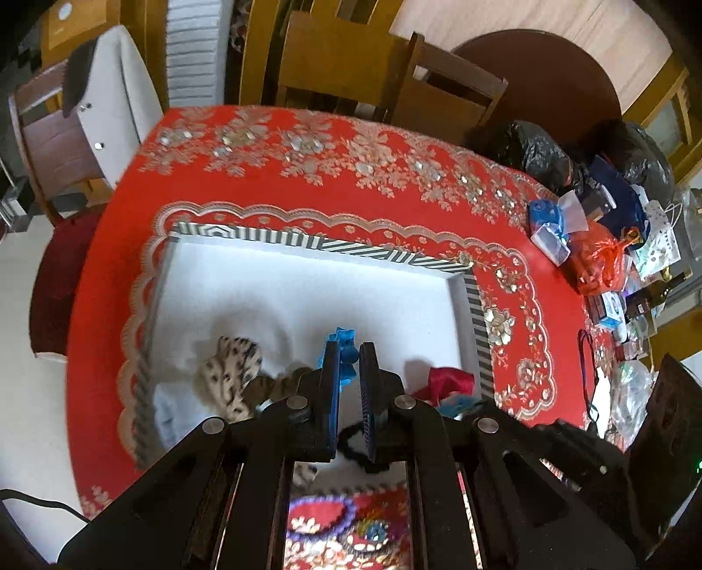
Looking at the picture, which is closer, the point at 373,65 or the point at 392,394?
the point at 392,394

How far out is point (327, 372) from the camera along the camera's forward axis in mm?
99

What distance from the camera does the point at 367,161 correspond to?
0.382 meters

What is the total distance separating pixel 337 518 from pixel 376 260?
0.264m

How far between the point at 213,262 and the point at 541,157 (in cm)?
94.7

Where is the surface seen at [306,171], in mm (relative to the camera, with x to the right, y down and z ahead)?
(-55, -155, 336)

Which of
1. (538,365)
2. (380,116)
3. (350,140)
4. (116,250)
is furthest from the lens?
(380,116)

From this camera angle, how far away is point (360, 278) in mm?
286

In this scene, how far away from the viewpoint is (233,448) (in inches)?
2.51

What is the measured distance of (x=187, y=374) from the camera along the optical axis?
0.643 ft

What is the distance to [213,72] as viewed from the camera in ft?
1.953

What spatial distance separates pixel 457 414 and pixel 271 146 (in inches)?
15.06

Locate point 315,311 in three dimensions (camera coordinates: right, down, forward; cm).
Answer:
(-3.1, 2.4, 25.7)

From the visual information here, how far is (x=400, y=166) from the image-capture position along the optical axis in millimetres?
401

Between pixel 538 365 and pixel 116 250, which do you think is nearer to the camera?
pixel 116 250

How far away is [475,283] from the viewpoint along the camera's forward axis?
0.290 metres

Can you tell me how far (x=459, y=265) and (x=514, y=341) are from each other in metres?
0.153

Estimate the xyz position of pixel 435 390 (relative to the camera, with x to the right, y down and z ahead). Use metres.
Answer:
(0.083, 0.097, 0.233)

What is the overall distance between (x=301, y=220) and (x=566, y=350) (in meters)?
0.494

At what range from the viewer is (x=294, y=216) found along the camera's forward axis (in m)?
0.300

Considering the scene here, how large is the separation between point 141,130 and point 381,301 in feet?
2.279

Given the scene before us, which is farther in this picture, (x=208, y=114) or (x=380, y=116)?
(x=380, y=116)

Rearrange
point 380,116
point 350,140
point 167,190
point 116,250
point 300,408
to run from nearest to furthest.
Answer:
point 300,408
point 116,250
point 167,190
point 350,140
point 380,116
